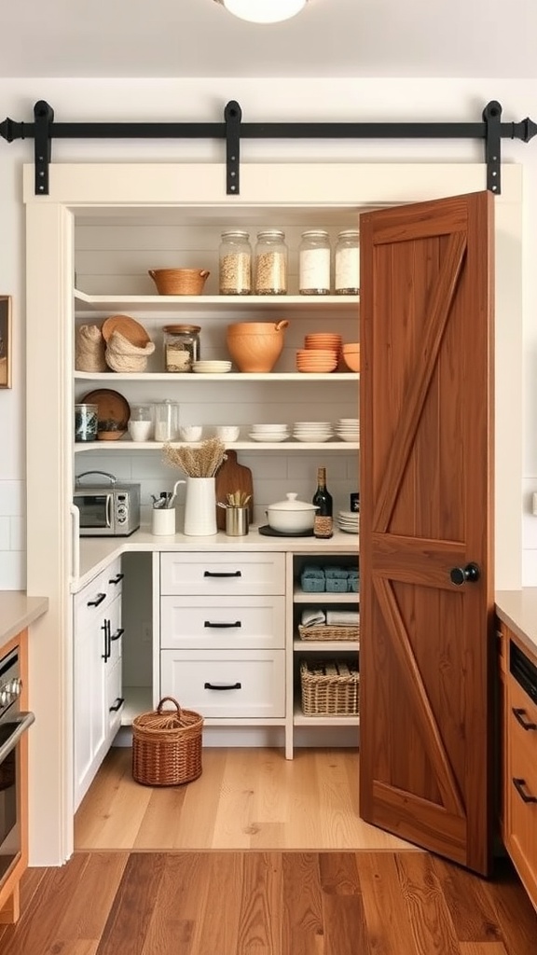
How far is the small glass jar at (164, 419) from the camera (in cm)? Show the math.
Endpoints: (165, 399), (166, 443)
True span ≈ 20.6 cm
Span in the image = sqrt((166 - 165)^2 + (443 - 399)^2) = 44 px
Focal length ≈ 940 px
Distance from the camera = focal length * true span / span in the image = 940 * 20.6 / 44 = 440.1 cm
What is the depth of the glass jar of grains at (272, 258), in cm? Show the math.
Endpoints: (270, 228), (270, 295)
True span ≈ 29.1 cm
Span in the image = 295 - 228 = 67 px
Distance from the camera = focal length * true span / span in the image = 940 * 29.1 / 67 = 408.3 cm
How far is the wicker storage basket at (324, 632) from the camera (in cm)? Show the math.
Endpoints: (298, 632), (359, 633)
True span ≈ 27.3 cm
Span in the image = sqrt((359 - 298)^2 + (633 - 632)^2) = 61 px
Distance from the camera = focal length * true span / span in the image = 940 * 27.3 / 61 = 420.7 cm
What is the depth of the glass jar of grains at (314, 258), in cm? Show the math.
Endpoints: (314, 230), (314, 295)
True span ≈ 28.3 cm
Span in the image = 295 - 230 = 65 px
Distance from the camera = focal length * true span / span in the image = 940 * 28.3 / 65 = 409.3 cm
